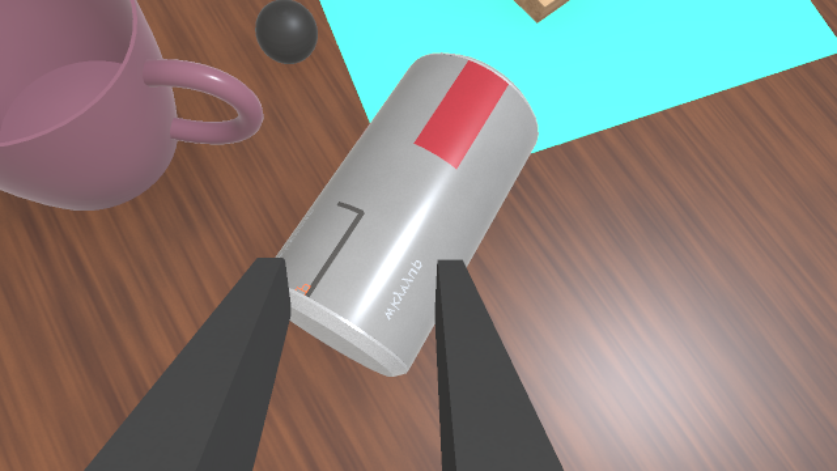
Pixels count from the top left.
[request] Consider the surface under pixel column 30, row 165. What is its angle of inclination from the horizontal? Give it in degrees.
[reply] 88
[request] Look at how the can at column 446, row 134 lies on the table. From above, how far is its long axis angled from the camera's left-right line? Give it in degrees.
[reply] 60
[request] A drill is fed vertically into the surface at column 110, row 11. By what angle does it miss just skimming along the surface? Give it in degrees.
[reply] 5
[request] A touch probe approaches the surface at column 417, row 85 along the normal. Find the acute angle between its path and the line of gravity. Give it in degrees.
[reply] 38
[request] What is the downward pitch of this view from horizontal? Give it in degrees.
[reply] 70
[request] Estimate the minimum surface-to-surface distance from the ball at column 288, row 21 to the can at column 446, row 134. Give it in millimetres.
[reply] 54
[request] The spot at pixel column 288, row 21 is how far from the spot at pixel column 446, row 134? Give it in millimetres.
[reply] 109
